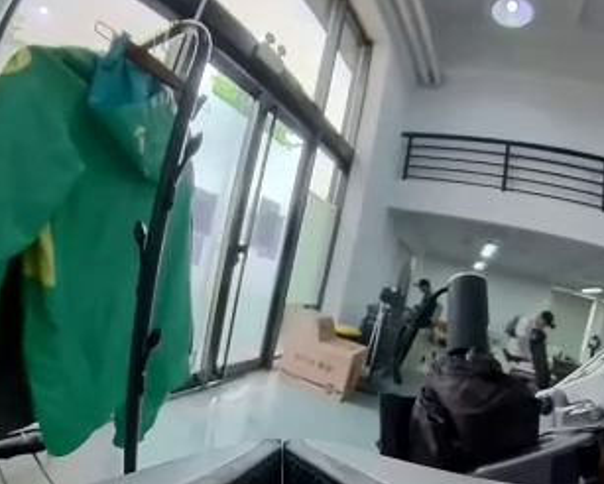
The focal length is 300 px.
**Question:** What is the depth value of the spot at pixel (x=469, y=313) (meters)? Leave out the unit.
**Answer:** 0.206

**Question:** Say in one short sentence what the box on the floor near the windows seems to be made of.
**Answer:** It seems to be made of cardboard.

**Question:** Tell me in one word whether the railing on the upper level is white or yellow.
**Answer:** Black

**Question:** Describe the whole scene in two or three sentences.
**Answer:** This is a bright, high-ceilinged indoor space with tall windows along one side and an upper level behind a dark railing. A green garment hangs on a dark metal stand in the left foreground, and a brown box sits on the shiny floor near the windows. People in caps can be seen among equipment in the background on the right.

